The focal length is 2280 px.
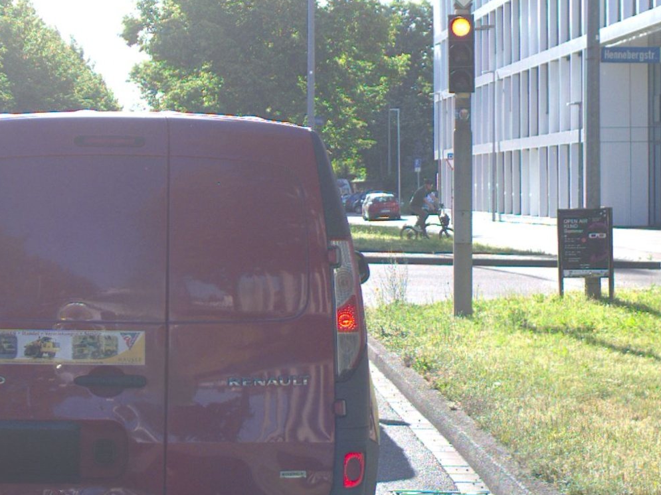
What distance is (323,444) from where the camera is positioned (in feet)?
24.7

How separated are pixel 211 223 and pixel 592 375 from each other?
31.2 feet

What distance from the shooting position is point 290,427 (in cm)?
752

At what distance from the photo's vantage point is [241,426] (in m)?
7.48

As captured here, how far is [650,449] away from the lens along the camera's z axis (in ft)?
39.5

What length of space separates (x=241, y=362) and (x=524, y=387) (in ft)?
26.8

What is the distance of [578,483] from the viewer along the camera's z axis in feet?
35.1

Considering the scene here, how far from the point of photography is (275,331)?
7523 millimetres

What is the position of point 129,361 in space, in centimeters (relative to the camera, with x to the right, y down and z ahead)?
(-66, 37, 745)

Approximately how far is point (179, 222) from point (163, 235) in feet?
0.23

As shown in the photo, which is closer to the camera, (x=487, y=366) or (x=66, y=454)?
(x=66, y=454)

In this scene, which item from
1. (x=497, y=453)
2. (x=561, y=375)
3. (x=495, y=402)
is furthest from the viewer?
(x=561, y=375)

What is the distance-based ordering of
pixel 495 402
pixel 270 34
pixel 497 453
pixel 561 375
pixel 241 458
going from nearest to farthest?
pixel 241 458
pixel 497 453
pixel 495 402
pixel 561 375
pixel 270 34

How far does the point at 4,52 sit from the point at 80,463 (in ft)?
238

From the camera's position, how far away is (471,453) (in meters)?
13.4

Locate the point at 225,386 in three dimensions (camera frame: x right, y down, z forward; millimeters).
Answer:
(-346, 455, 7485)

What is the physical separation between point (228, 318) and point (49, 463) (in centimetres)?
77

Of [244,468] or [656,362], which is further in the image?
[656,362]

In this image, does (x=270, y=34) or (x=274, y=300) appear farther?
(x=270, y=34)

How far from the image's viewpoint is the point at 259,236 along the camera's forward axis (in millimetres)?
7503

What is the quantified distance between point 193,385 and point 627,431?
18.2 ft

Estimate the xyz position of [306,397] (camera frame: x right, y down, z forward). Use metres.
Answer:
(-0.08, 0.49, 7.54)

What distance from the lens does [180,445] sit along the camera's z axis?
749cm
